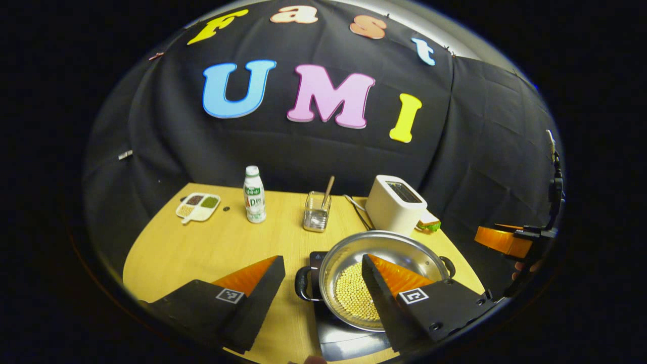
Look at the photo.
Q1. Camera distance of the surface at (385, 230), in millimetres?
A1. 466 millimetres.

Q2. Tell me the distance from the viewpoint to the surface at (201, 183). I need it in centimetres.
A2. 65.1 centimetres.

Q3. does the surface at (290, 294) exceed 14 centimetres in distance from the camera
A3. Yes.

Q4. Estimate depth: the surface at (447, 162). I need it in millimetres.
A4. 778 millimetres.

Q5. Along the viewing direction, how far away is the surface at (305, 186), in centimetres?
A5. 79.2 centimetres.

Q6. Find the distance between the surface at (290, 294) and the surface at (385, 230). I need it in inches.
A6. 13.8 inches.

